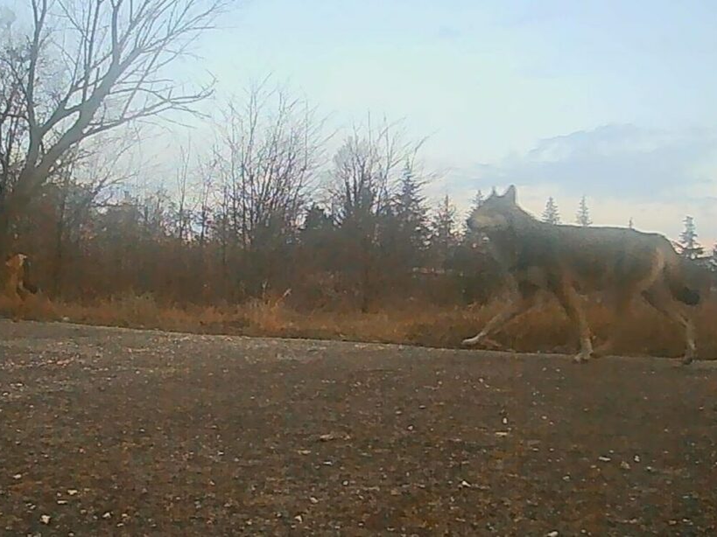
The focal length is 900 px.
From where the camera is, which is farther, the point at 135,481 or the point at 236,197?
the point at 236,197

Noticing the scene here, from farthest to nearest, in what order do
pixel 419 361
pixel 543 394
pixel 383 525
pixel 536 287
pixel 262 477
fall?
pixel 536 287
pixel 419 361
pixel 543 394
pixel 262 477
pixel 383 525

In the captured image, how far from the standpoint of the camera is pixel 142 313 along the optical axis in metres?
17.0

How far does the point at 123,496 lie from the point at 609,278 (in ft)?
23.4

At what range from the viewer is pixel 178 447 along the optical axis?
4.54 m

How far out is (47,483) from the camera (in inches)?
150

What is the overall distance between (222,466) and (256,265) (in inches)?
855

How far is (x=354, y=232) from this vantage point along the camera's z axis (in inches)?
1088

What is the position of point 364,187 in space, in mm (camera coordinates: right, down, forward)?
(194, -2581, 28634)

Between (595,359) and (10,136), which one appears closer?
(595,359)

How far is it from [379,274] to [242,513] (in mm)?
23220

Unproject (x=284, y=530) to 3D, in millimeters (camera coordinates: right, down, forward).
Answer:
(-269, 958, 3279)

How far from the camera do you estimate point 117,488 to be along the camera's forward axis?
3.74 m

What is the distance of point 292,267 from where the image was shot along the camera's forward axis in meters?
26.1

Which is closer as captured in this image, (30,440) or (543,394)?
(30,440)

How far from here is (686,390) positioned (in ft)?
23.1

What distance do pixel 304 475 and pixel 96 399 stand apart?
2.42 meters

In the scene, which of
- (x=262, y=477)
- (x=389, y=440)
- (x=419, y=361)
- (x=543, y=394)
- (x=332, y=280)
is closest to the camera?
(x=262, y=477)

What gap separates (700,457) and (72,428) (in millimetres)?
3338

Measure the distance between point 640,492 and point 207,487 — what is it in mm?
1846

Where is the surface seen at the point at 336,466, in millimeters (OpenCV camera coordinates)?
(-103, 933, 4225)

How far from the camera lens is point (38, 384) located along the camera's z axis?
6.60m

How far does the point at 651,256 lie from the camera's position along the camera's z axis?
31.1 feet
